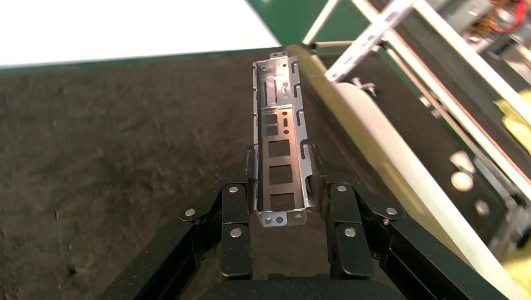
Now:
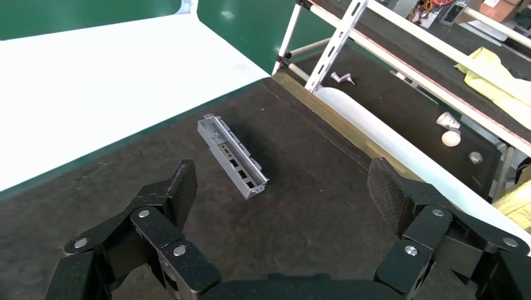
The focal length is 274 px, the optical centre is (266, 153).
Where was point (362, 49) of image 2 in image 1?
[392, 61]
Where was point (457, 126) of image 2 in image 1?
[470, 169]
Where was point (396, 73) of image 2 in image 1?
[420, 97]
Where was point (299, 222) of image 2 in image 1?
[264, 252]
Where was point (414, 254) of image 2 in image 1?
on the gripper
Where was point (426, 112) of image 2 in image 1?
[442, 146]
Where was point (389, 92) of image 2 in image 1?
[409, 114]
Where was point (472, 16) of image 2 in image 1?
[524, 57]
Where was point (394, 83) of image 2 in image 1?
[416, 107]
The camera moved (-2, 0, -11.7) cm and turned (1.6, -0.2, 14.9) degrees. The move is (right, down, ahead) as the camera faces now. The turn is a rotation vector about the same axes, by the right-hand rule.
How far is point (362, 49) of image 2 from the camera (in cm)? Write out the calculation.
Same point in image 1: (392, 61)
Lens distortion: small
Corrected for the turn = (392, 61) rotated by (-1.6, 0.2, -14.9) degrees = (365, 40)
Disparity in y = 40 - 49 = -9 px, too small to triangulate
Depth: about 173.2 cm
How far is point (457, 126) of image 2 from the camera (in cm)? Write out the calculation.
Same point in image 1: (470, 169)
Lens distortion: small
Corrected for the turn = (470, 169) rotated by (-1.6, 0.2, -14.9) degrees = (470, 123)
Disparity in x = 470 - 457 = 13 px
Pixels from centre = 470 - 266 = 204 px
Depth = (focal length * move right - pixels from centre * move ahead) / disparity = (274 * (-2) - 204 * (-11.7)) / 13 = (-548 - (-2386.8)) / 13 = 1838.8 / 13 = 141.4 cm
